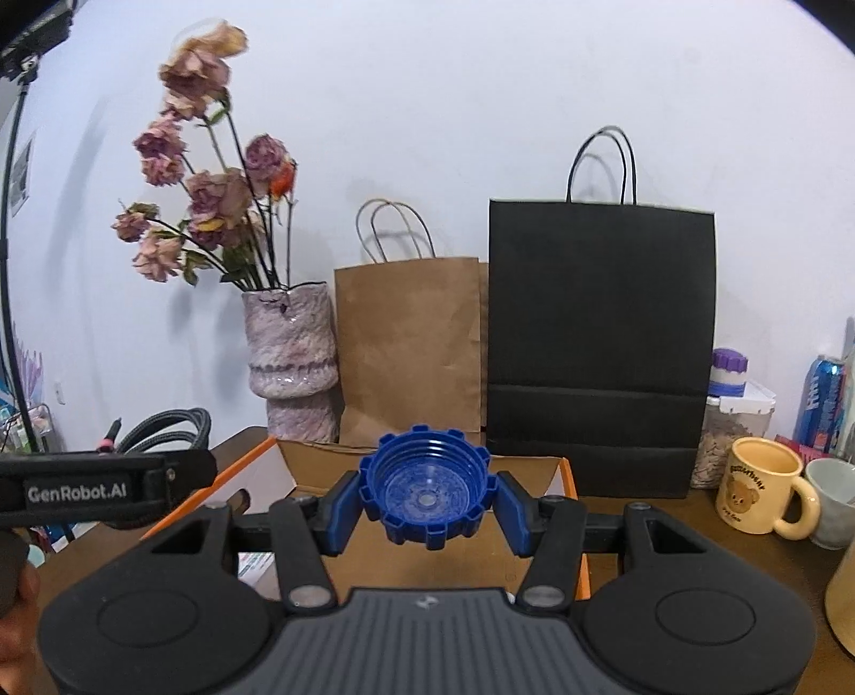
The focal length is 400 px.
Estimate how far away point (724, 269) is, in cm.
40.6
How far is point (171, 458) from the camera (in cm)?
12.8
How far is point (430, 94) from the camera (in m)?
0.445
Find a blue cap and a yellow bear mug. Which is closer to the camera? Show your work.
Blue cap: at (426, 484), depth ≈ 14.3 cm
Yellow bear mug: at (761, 479), depth ≈ 28.7 cm
Compare the depths: 14.3 < 28.7
Closer to the camera: blue cap
